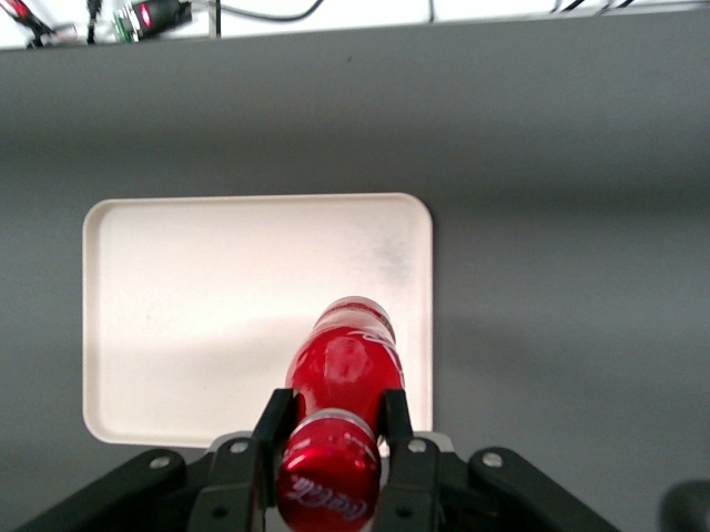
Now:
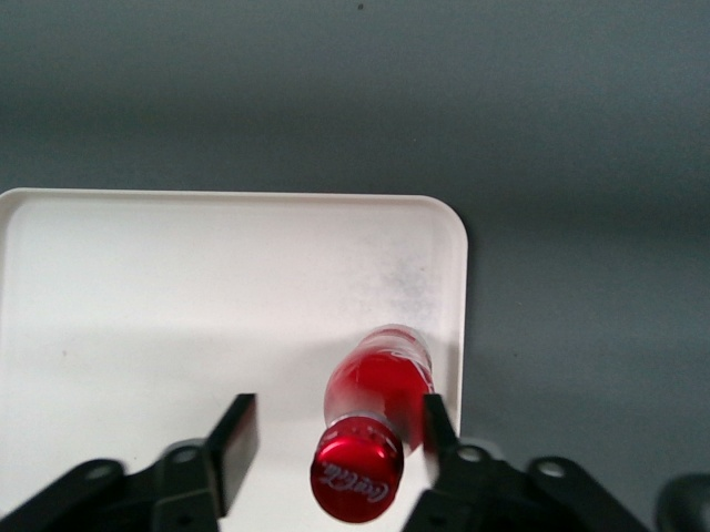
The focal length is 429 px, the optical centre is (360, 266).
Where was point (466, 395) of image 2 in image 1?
[436, 330]
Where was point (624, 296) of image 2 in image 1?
[541, 256]
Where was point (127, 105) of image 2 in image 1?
[183, 135]
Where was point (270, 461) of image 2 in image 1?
hidden
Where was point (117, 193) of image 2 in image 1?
[180, 200]
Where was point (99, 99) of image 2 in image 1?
[162, 131]
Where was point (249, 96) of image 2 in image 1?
[272, 126]
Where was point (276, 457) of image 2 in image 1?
hidden
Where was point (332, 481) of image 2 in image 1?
moved
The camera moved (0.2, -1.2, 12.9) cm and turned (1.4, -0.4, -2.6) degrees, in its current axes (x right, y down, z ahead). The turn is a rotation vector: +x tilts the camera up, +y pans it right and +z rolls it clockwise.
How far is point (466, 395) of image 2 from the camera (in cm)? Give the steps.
In image 1: (436, 330)
Lens distortion: small
Corrected for the turn = (436, 330) rotated by (-1.4, 0.4, 2.6) degrees = (436, 344)
Parallax in y = 344 - 395 = -51 px
Pixels from centre = 344 - 266 = 78 px
Depth = (focal length · move down - pixels from centre · move ahead) / parallax = (429 · (-1.2) - 78 · 12.9) / (-51) = (-514.8 - 1006.2) / (-51) = -1521 / (-51) = 29.8 cm
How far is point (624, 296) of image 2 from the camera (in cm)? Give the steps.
In image 1: (541, 256)
Lens distortion: small
Corrected for the turn = (541, 256) rotated by (-1.4, 0.4, 2.6) degrees = (545, 275)
Parallax in x = 545 - 624 = -79 px
Pixels from centre = 545 - 360 = 185 px
Depth = (focal length · move right - pixels from centre · move ahead) / parallax = (429 · 0.2 - 185 · 12.9) / (-79) = (85.8 - 2386.5) / (-79) = -2300.7 / (-79) = 29.1 cm
